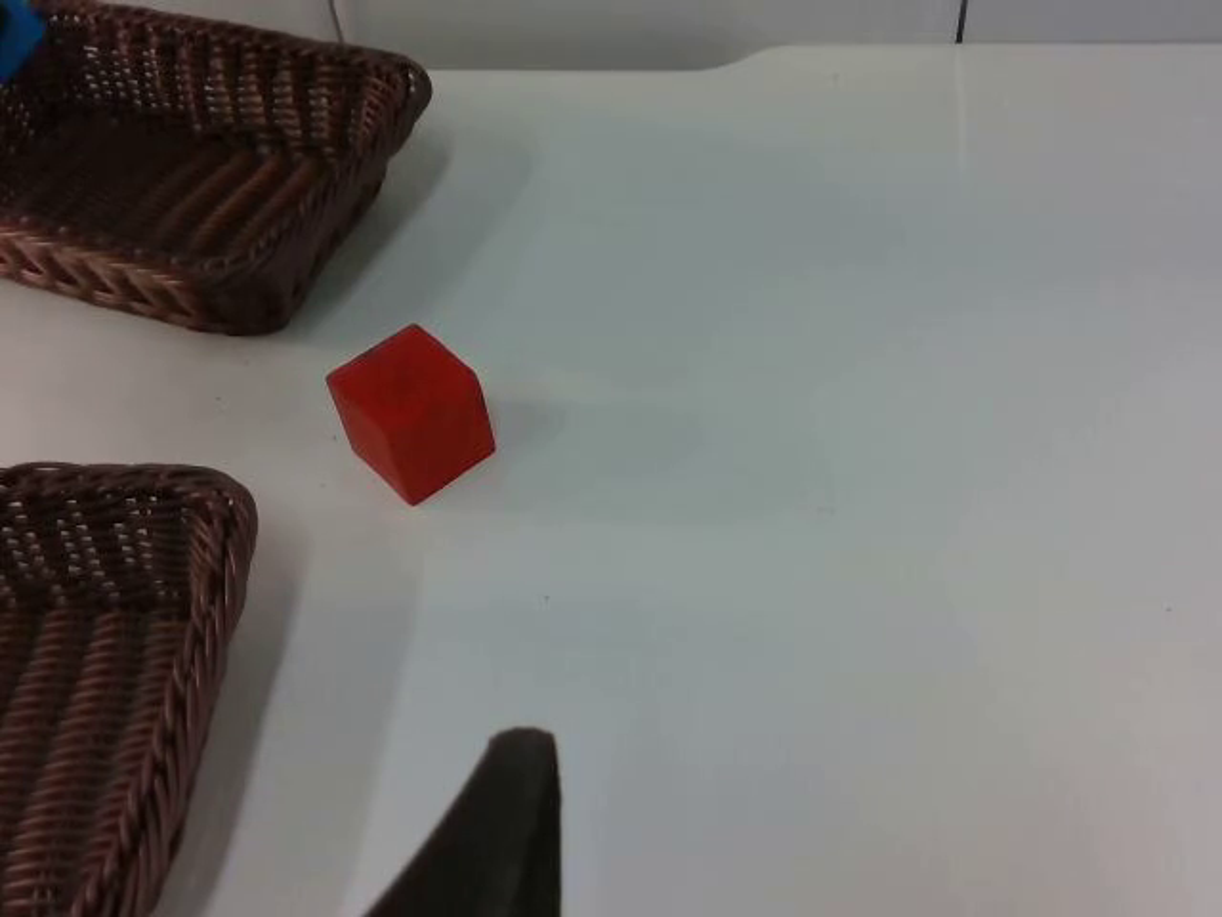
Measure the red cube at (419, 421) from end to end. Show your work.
Real size ≈ 6.5 cm
Opposite edges: (376, 348), (453, 477)
Size in the image = √((453 − 376)² + (477 − 348)²) = 150 px
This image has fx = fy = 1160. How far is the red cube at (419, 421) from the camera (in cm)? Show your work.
Depth = focal length × real size ÷ size in the image = 1160 × 6.5 ÷ 150 = 50.3 cm
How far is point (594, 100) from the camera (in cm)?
71.1
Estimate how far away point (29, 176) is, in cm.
67.8
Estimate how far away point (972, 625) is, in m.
0.447
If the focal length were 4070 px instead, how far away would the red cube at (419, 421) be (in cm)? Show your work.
Depth = focal length × real size ÷ size in the image = 4070 × 6.5 ÷ 150 = 176.4 cm
